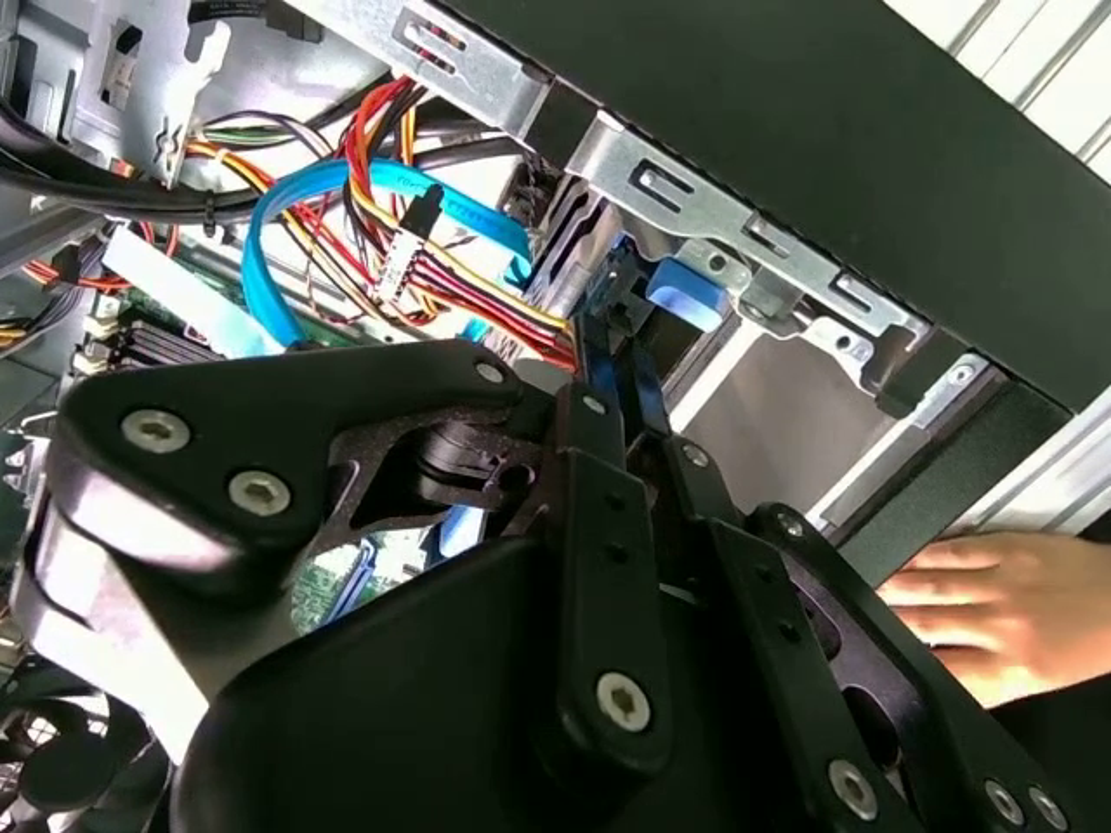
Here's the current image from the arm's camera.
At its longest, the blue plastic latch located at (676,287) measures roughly 1.8 cm.
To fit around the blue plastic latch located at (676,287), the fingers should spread 1.0 cm.
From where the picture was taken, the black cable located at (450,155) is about 21.3 cm away.
